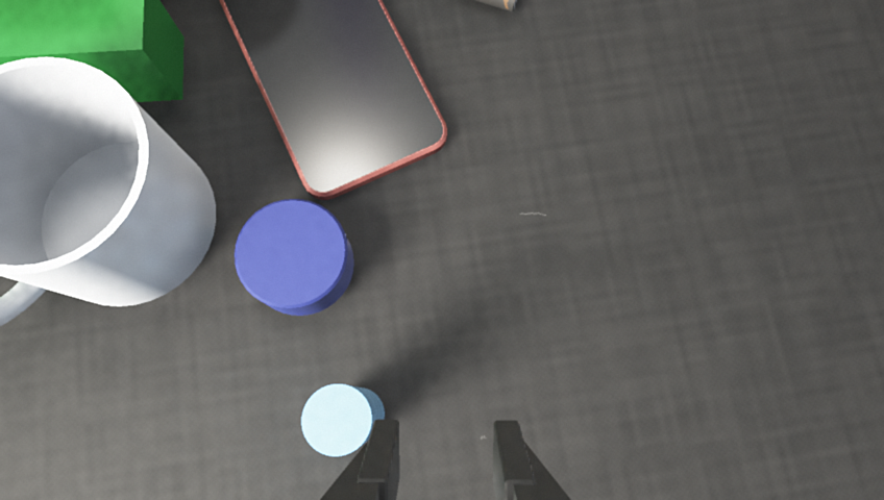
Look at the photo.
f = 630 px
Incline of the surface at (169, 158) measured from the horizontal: 90 deg
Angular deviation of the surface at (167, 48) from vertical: 0 deg
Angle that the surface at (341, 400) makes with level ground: 0 deg
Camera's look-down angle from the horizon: 77 deg
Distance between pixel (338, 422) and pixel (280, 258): 3 inches
